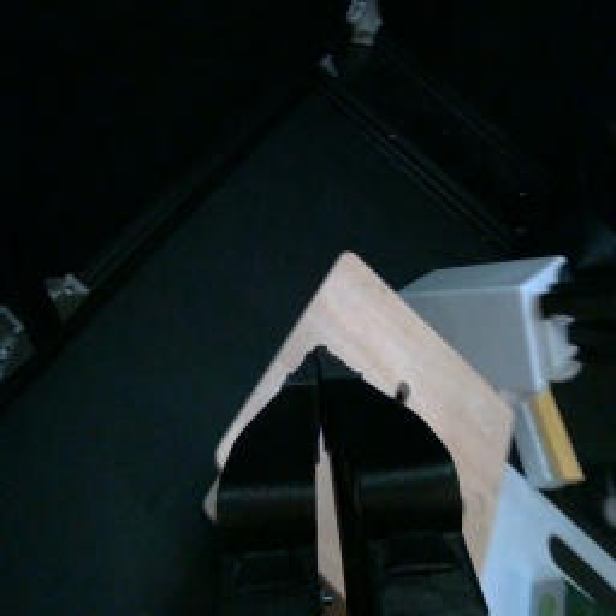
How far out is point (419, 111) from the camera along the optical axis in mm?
569

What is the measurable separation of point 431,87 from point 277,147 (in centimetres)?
29.8

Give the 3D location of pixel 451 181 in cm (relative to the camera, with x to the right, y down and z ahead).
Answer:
(20.0, -13.6, 52.8)

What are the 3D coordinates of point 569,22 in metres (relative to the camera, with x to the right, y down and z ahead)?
(0.342, -0.284, 0.492)

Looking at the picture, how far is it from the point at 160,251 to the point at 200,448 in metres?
0.145

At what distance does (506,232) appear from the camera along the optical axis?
1.699 ft

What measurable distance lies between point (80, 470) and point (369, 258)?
313 millimetres

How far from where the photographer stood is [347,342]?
23.6 cm

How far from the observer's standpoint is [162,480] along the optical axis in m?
0.280

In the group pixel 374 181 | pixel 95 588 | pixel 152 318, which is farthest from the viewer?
pixel 374 181

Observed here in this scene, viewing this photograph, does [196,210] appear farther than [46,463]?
Yes

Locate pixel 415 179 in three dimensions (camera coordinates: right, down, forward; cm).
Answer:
(14.6, -13.6, 51.8)

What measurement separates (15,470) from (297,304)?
24.0cm

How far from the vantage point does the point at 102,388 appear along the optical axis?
0.953 feet

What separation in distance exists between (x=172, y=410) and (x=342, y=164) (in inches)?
12.10

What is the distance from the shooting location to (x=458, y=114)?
598mm

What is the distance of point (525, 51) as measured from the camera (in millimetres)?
533

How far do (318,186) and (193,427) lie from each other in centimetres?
25.6

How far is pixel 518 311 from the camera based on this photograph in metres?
0.242

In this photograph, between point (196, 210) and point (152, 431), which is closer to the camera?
point (152, 431)

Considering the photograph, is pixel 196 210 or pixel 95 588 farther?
pixel 196 210

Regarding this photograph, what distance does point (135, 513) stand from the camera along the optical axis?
0.266m

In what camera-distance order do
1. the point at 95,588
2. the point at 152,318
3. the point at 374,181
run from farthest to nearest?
the point at 374,181 > the point at 152,318 > the point at 95,588
